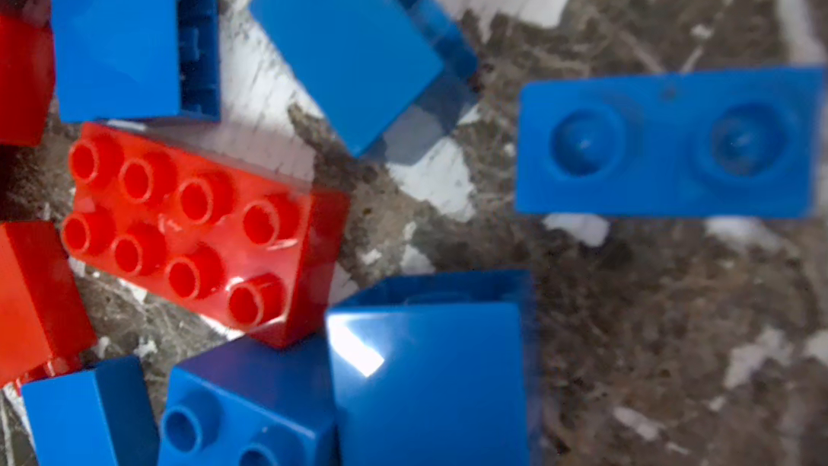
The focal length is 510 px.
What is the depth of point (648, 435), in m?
0.10
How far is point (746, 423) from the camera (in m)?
0.09
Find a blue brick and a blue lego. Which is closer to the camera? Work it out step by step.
Blue brick: pixel (133, 16), depth ~ 11.6 cm
Blue lego: pixel (660, 146), depth ~ 6.1 cm
Depths: 6.1 < 11.6
Answer: blue lego
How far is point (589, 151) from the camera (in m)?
0.06
